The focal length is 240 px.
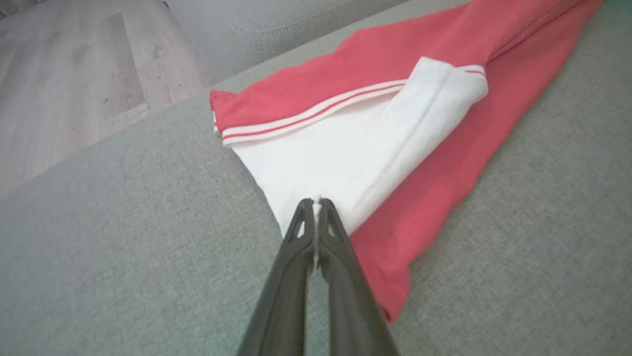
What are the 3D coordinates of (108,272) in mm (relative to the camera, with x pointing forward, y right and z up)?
(140, -125, -51)

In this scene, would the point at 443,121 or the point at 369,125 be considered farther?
the point at 369,125

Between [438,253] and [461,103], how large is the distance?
8.4 cm

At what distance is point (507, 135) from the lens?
14.7cm

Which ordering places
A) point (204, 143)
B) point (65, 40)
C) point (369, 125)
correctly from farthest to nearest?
point (65, 40) > point (204, 143) > point (369, 125)

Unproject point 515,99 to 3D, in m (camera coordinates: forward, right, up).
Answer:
(0.153, 0.131, 0.059)

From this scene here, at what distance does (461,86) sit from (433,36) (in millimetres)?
85

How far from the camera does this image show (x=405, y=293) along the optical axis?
0.340ft

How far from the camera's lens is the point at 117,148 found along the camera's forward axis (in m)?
0.21

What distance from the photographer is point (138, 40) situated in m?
1.20

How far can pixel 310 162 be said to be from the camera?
0.477 ft

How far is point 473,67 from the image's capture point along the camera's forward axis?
14.6 centimetres

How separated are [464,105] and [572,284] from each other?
10.2 cm

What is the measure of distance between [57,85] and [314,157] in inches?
62.57

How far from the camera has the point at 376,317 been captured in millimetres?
57

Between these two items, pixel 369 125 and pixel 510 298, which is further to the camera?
pixel 369 125

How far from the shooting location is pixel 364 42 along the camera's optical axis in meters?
0.19

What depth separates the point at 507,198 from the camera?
128mm

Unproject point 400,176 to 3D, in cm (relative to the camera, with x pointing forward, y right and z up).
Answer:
(12.3, 4.4, 0.6)

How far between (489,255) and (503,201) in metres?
0.03

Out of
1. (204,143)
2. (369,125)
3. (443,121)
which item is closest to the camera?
(443,121)

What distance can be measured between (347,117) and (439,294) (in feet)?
0.37

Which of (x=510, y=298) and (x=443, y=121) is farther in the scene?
(x=443, y=121)
